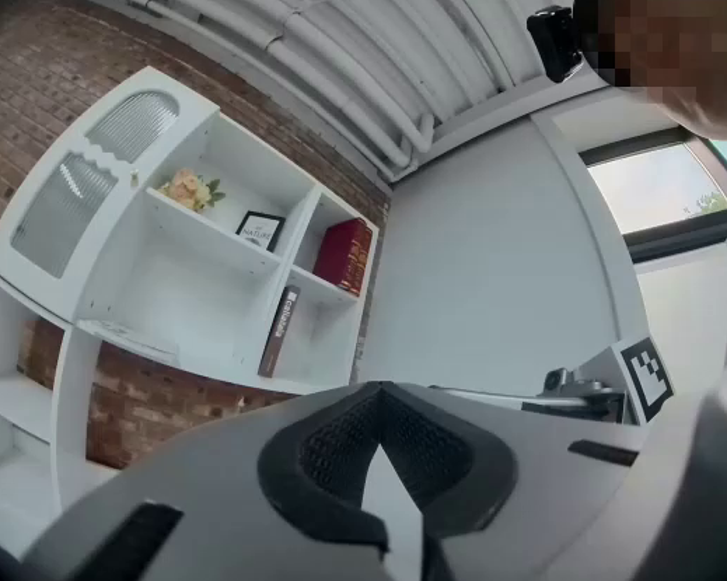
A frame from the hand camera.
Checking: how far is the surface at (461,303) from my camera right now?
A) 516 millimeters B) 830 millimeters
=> B
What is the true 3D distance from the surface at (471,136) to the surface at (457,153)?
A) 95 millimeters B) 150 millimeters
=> B
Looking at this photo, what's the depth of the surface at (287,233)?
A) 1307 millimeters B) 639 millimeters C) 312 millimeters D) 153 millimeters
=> B
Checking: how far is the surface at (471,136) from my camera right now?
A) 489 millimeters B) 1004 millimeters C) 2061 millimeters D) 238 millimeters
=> B
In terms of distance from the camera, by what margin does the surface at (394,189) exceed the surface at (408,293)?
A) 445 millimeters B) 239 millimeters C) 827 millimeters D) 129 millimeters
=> A
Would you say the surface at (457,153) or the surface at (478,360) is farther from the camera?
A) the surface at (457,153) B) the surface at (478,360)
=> A
